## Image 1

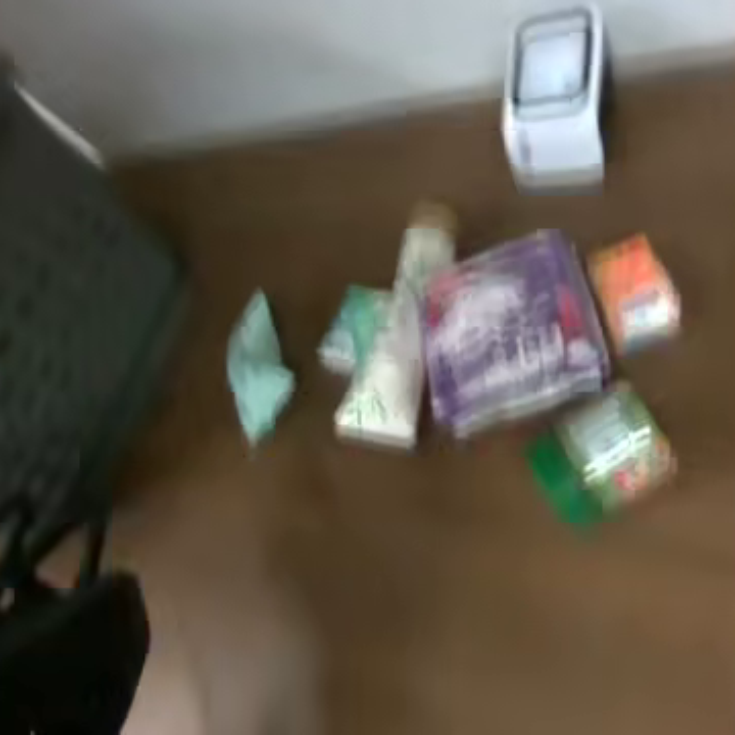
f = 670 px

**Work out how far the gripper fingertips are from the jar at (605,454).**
About 33.5 centimetres

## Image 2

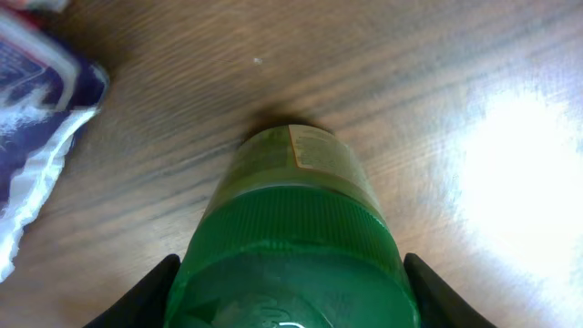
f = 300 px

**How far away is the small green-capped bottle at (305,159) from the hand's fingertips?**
About 3.6 centimetres

